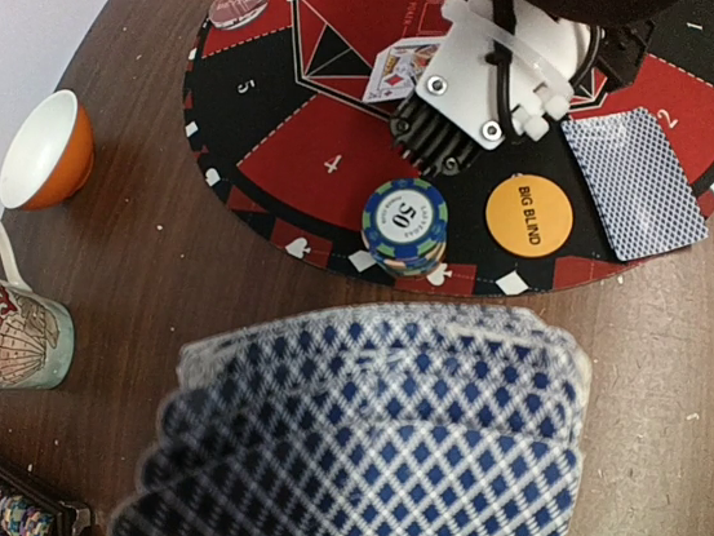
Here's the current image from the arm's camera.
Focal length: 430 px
the spot at pixel <688, 333>-the spot at pixel <182, 102> closer to camera: the spot at pixel <688, 333>
far object the spot at pixel <146, 199> vs the spot at pixel <611, 376>: the spot at pixel <146, 199>
the spot at pixel <535, 181> depth (from camera): 0.23 meters
